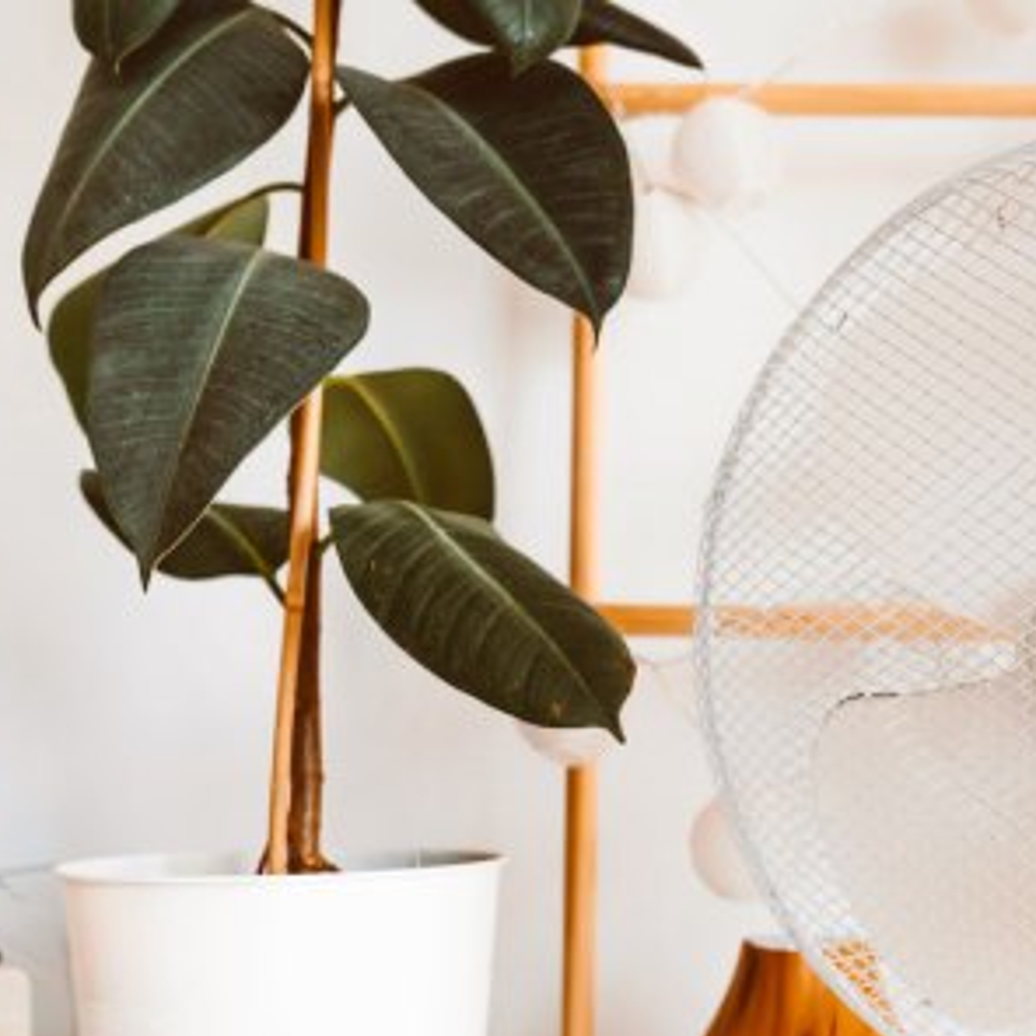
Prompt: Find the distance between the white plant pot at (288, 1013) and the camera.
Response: approx. 0.90 metres

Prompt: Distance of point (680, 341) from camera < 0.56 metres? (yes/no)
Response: no

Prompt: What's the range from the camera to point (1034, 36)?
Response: approx. 1.28 metres

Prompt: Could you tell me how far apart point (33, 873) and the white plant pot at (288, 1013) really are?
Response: approx. 0.50 metres

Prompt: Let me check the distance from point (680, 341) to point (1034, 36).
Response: approx. 0.28 metres

